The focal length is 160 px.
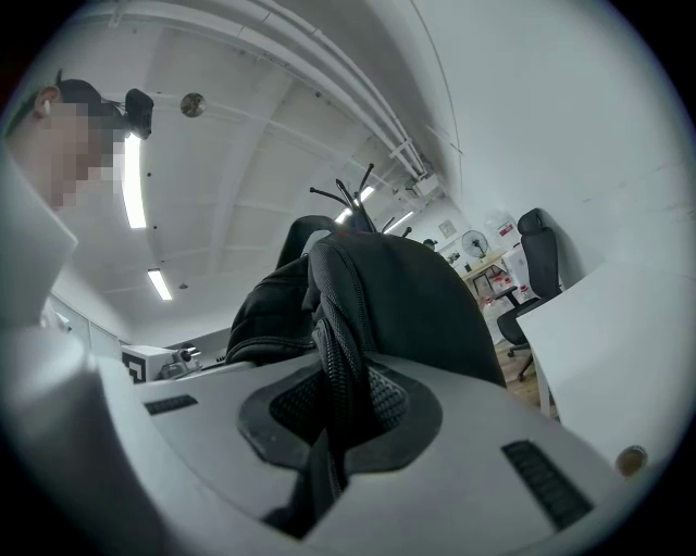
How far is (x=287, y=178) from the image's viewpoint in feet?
8.66

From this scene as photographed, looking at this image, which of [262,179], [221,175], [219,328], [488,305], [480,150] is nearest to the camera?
[480,150]

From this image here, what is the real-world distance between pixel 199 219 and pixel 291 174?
6.243 feet

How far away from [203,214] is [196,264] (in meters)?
1.59

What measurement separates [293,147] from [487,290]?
4588mm

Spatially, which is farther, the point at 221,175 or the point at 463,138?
the point at 221,175

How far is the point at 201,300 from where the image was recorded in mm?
3510

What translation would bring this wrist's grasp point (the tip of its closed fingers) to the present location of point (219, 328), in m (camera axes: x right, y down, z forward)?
(-3.473, 1.417, 3.547)

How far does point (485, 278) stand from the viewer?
3.01 meters

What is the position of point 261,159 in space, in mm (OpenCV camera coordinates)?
(-1337, -1779, 2062)

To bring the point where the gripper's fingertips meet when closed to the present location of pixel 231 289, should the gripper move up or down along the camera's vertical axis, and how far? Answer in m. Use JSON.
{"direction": "down", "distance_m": 0.382}

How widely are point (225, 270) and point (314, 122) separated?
13.723 ft

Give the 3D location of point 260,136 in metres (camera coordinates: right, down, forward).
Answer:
(-1.224, -1.927, 1.730)

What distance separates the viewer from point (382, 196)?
13.639 ft

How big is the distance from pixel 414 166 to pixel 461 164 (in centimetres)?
103.8

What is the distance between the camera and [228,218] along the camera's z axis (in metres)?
2.72

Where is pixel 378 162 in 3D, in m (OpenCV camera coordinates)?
(0.643, -2.347, 3.032)

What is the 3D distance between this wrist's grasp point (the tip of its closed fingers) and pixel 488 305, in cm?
222.1

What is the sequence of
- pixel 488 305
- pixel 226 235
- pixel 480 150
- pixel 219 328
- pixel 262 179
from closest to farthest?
pixel 480 150
pixel 488 305
pixel 262 179
pixel 226 235
pixel 219 328

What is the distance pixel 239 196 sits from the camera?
2.43 meters

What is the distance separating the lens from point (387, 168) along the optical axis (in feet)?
10.82

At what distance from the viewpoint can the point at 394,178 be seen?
141.41 inches

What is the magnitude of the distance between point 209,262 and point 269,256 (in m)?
1.65

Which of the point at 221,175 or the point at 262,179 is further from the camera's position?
the point at 262,179

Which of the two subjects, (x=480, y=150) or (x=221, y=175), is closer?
(x=480, y=150)

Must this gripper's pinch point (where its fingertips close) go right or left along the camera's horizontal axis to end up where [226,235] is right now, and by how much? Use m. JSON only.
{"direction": "left", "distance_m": 2.608}

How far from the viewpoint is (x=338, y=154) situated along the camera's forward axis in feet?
6.41
